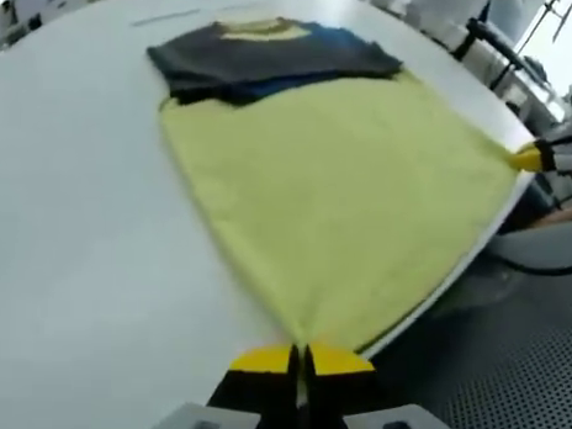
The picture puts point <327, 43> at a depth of 0.329 metres.
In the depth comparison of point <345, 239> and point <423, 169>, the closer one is point <345, 239>.
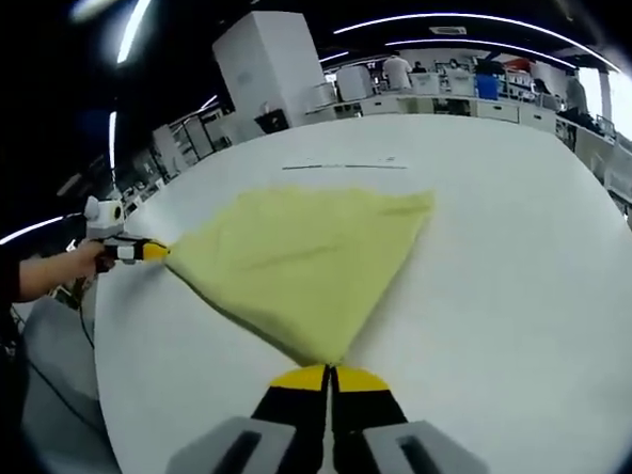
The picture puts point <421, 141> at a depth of 0.444 metres.
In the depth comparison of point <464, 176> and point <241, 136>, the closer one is point <464, 176>.
